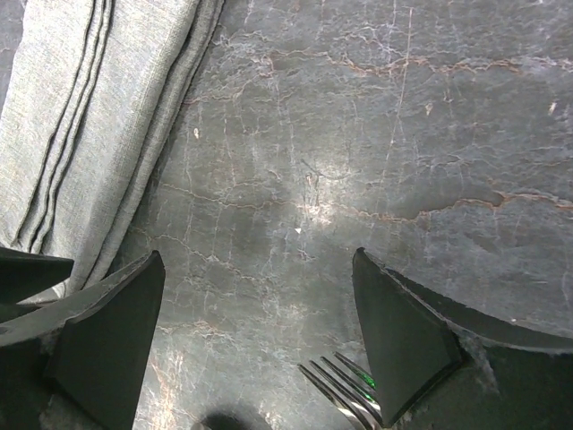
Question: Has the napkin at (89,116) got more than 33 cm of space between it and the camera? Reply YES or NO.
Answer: NO

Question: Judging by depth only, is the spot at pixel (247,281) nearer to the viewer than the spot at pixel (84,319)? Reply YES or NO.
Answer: NO

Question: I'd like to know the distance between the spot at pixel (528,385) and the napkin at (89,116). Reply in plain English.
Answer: The real-world distance between the spot at pixel (528,385) and the napkin at (89,116) is approximately 26.7 cm.

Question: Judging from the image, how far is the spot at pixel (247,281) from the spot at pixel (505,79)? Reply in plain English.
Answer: Measured point to point, the spot at pixel (247,281) and the spot at pixel (505,79) are 14.1 cm apart.

